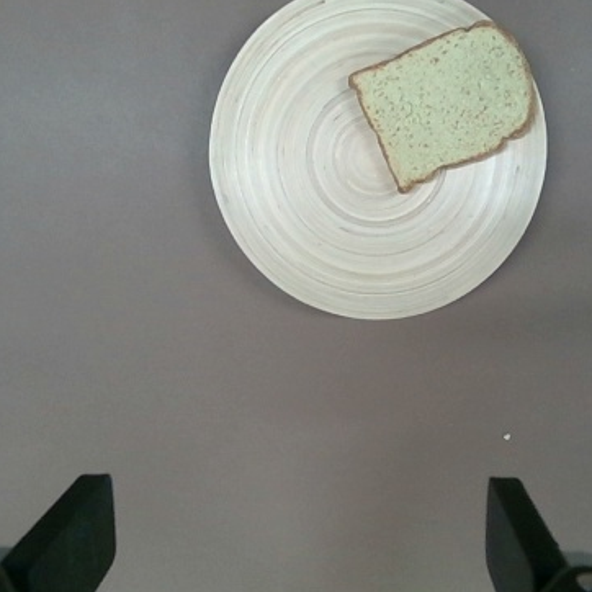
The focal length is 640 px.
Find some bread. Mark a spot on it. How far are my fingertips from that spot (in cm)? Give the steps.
Where the fingertips would meet: pixel (300, 514), depth ≈ 16.4 cm
Bread: pixel (444, 105), depth ≈ 55.8 cm
Forward = object depth − fingertip depth = 55.8 − 16.4 = 39.4 cm
Right of the fingertips ≈ 10.1 cm
Down from the fingertips ≈ -21.2 cm
Distance = √(forward² + right² + down²) = √(39.4² + 10.1² + (-21.2)²) = 45.9 cm
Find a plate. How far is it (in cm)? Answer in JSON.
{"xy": [318, 219], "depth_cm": 60.7}
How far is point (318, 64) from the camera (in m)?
0.576
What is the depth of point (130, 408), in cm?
65.9
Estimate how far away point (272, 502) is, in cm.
67.6
